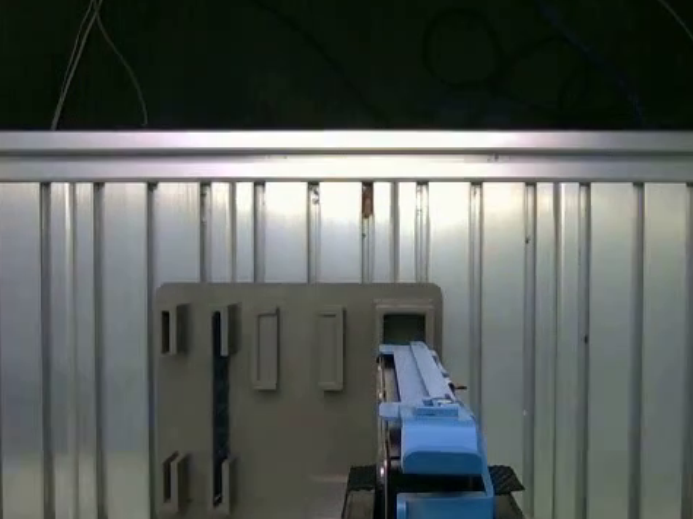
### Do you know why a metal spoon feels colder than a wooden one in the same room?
Metal conducts heat away from the hand faster than wood does.

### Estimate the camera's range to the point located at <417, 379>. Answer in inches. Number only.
7.1

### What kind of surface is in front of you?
A ridged, silvery metal surface

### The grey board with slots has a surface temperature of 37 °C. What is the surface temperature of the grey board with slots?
37 °C

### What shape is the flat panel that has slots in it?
It looks like a rectangle with rounded corners.

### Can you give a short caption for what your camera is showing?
A blue and black gripper reaches over a grey plastic board with slots on a ridged metal surface.

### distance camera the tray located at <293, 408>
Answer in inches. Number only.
16.6

